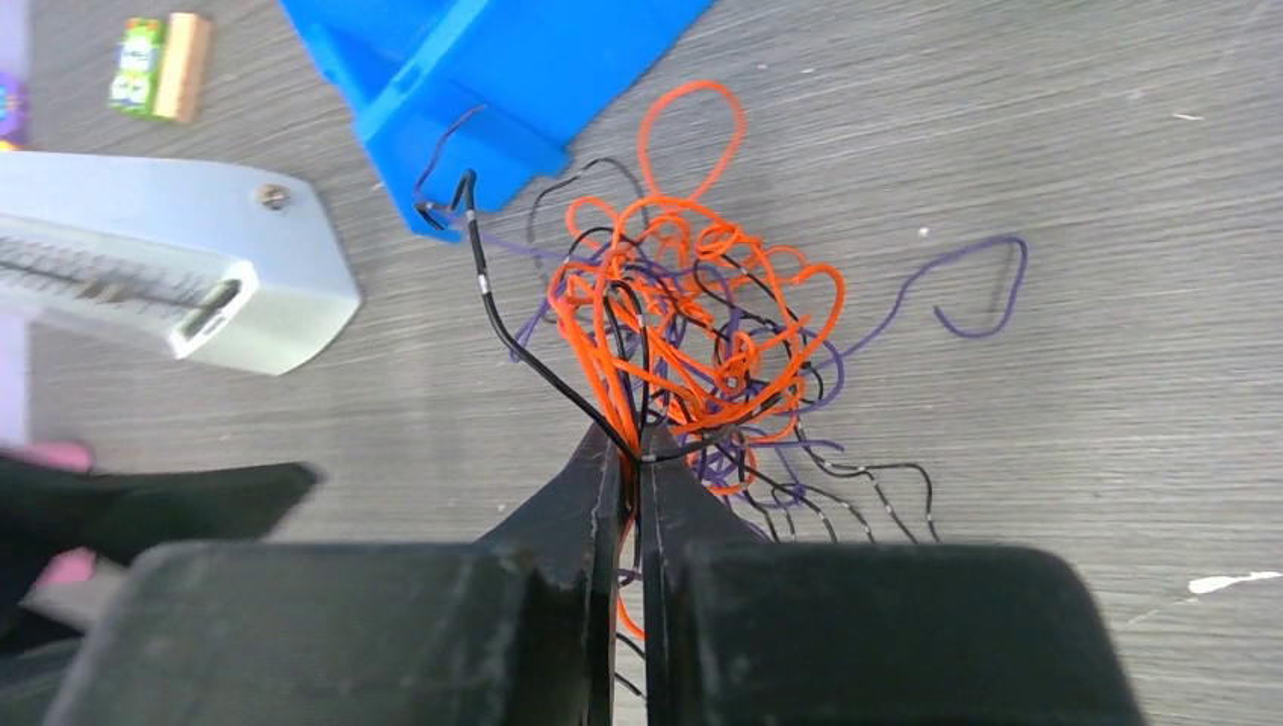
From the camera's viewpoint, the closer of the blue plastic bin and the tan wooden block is the blue plastic bin.
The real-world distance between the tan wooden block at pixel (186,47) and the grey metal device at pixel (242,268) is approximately 24.0 centimeters.
